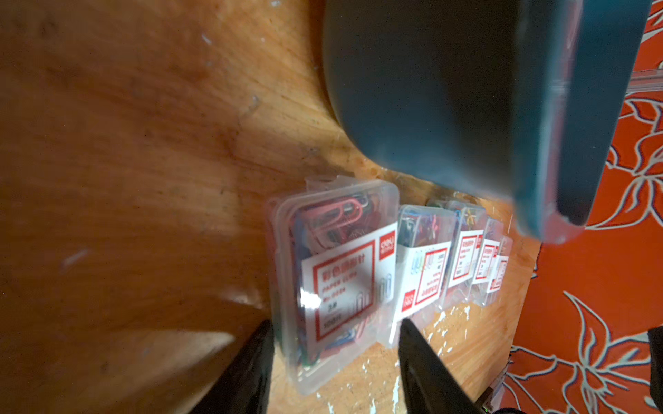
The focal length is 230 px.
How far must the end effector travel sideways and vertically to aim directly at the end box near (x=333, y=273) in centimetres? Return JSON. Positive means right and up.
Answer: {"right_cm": -0.1, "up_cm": 2.9}
